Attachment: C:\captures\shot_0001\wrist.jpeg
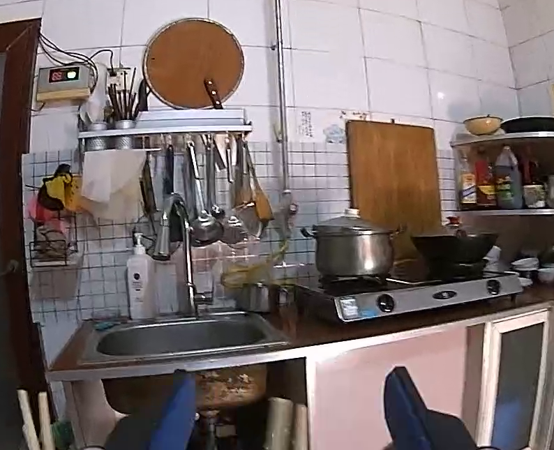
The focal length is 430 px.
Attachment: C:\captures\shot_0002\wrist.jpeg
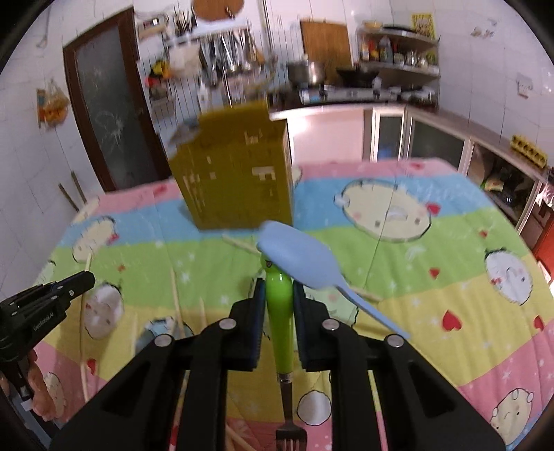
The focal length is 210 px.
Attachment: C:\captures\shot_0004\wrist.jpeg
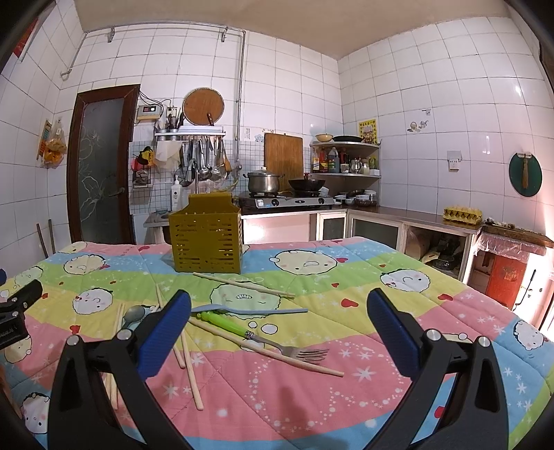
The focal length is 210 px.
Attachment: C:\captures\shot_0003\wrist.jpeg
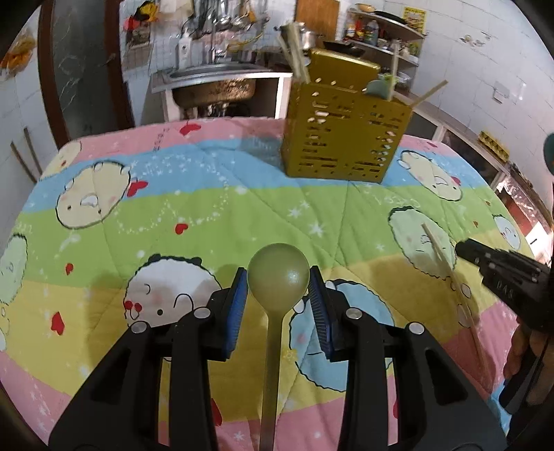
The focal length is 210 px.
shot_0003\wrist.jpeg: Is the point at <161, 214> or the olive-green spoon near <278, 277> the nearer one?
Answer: The olive-green spoon near <278, 277>.
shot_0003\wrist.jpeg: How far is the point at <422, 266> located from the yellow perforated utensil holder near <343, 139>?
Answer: Roughly 0.6 ft in a straight line.
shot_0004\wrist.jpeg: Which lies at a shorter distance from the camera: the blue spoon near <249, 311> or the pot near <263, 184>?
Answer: The blue spoon is nearer the lens.
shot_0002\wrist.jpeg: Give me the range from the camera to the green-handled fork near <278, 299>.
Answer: 0.4 ft.
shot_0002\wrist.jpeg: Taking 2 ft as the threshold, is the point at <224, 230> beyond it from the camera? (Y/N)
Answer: N
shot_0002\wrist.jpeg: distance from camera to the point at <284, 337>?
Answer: It's 0.4 ft away.
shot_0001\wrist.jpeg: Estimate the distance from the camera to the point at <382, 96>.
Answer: The depth is 5.6 ft.
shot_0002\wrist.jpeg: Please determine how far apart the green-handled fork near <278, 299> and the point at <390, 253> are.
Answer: Around 0.6 ft, point to point.
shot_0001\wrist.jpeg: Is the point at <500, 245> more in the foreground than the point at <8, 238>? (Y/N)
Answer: N
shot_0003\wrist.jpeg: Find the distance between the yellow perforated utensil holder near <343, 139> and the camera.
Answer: Its depth is about 0.8 ft.
